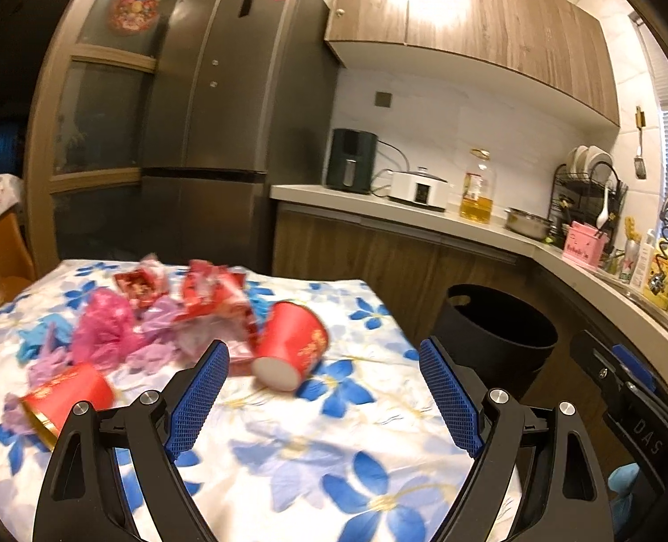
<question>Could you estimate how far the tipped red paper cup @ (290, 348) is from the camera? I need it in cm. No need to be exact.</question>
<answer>The tipped red paper cup @ (290, 348) lies at roughly 25cm from the camera.</answer>
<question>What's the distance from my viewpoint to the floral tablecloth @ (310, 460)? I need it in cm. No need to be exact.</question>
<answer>The camera sees the floral tablecloth @ (310, 460) at a depth of 19cm.</answer>
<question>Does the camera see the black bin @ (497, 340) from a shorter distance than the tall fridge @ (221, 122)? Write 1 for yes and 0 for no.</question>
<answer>1</answer>
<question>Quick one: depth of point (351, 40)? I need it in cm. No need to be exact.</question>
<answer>Looking through the camera, point (351, 40) is about 89cm away.</answer>
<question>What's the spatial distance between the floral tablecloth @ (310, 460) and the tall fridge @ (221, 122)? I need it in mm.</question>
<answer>The distance of the floral tablecloth @ (310, 460) from the tall fridge @ (221, 122) is about 1018mm.</answer>
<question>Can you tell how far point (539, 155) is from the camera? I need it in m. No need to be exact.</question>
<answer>The z-distance from the camera to point (539, 155) is 1.08m.</answer>
